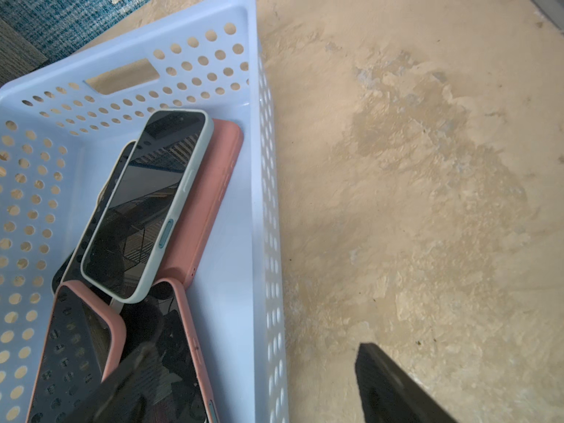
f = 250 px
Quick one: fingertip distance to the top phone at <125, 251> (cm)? around 15.2 cm
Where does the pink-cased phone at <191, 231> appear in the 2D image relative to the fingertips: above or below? above
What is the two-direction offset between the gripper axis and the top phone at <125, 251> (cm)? 10.8 cm left / 2.4 cm down
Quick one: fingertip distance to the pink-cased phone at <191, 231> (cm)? around 13.8 cm
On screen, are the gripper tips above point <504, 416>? yes
